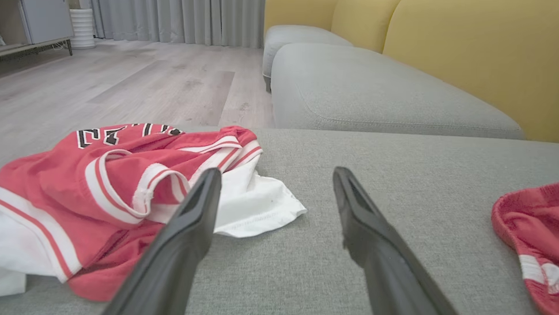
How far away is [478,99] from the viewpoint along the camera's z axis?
2.660 feet

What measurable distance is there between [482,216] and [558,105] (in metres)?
0.630

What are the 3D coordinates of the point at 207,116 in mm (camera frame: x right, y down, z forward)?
(-376, -216, 1460)

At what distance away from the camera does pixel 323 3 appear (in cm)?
264.1

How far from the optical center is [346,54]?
1243 mm

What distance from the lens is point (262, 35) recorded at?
3.573m

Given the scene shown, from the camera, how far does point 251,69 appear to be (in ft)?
8.079

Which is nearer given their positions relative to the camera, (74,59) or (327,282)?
(327,282)

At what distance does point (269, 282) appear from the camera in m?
0.194

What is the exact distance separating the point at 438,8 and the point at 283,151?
3.753 ft

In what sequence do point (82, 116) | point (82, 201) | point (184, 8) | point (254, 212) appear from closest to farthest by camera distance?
1. point (82, 201)
2. point (254, 212)
3. point (82, 116)
4. point (184, 8)

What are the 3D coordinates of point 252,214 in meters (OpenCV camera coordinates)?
(-0.022, 0.047, 0.233)

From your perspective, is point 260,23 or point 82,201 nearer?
point 82,201

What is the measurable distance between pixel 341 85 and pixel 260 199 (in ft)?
1.944

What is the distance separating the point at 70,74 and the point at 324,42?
1.815 meters

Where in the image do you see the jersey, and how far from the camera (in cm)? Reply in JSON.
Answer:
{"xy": [109, 184], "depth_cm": 19.1}

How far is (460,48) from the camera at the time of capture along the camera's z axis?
974mm

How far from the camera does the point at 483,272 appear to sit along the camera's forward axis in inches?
8.25
